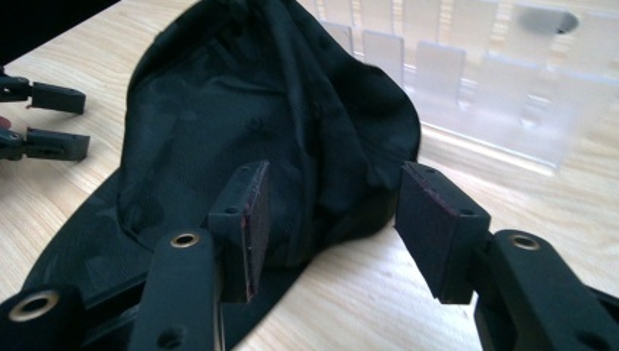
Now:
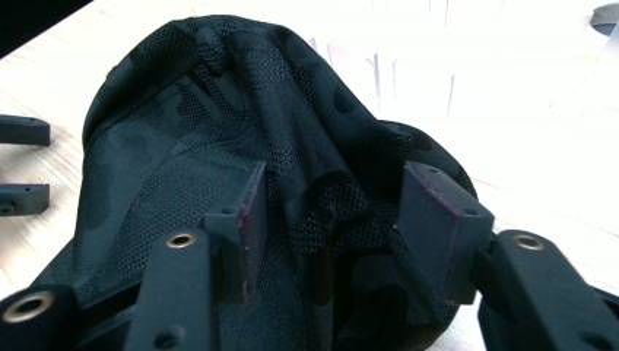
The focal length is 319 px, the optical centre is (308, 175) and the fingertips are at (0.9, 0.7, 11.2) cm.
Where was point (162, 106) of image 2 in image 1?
[193, 63]
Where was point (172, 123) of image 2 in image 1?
[200, 77]
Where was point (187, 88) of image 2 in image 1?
[214, 48]
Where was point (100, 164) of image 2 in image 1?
[141, 110]
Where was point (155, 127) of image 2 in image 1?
[186, 81]
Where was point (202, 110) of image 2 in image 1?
[223, 65]
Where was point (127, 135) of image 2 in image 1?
[164, 87]
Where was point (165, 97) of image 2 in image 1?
[196, 57]
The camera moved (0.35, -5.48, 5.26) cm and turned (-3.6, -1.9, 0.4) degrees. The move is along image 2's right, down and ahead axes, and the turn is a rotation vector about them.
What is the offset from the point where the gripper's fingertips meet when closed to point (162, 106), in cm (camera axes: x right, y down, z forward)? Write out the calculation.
Match in image 1: (193, 63)
Lens distortion: small
Without the rotation = (193, 63) rotated by (3.6, 1.9, -0.4) degrees = (201, 42)
Shift in y = 42 − 106 = -64 px
Pixels from centre = 42 − 175 = -133 px
Depth = (focal length × move down − pixels from centre × move ahead) ÷ shift = (319 × (-5.48) − (-133) × 5.26) ÷ (-64) = (-1748.12 − (-699.58)) ÷ (-64) = -1048.54 ÷ (-64) = 16.4 cm
Right of the camera = (x − centre x) × depth ÷ focal length = (162 − 308) × 16.4 ÷ 319 = -7.5 cm
Down from the camera = (y − centre y) × depth ÷ focal length = (106 − 175) × 16.4 ÷ 319 = -3.5 cm
From the fingertips = (right, down, depth) − fingertips = (-7.5, -3.5, 16.4) − (0.9, 0.7, 11.2) = (-8.4, -4.2, 5.2) cm
Between the fingers? no
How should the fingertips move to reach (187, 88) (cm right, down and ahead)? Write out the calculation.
Match in image 1: (214, 48)
Lens distortion: small
Without the rotation = (214, 48) rotated by (3.6, 1.9, -0.4) degrees = (222, 26)
Shift in y = 26 − 88 = -62 px
Pixels from centre = 26 − 175 = -149 px
Depth = (focal length × move down − pixels from centre × move ahead) ÷ shift = (319 × (-5.48) − (-149) × 5.26) ÷ (-62) = (-1748.12 − (-783.74)) ÷ (-62) = -964.38 ÷ (-62) = 15.6 cm
Right of the camera = (x − centre x) × depth ÷ focal length = (187 − 308) × 15.6 ÷ 319 = -5.9 cm
Down from the camera = (y − centre y) × depth ÷ focal length = (88 − 175) × 15.6 ÷ 319 = -4.3 cm
From the fingertips = (right, down, depth) − fingertips = (-5.9, -4.3, 15.6) − (0.9, 0.7, 11.2) = (-6.8, -5.0, 4.4) cm
Between the fingers? no
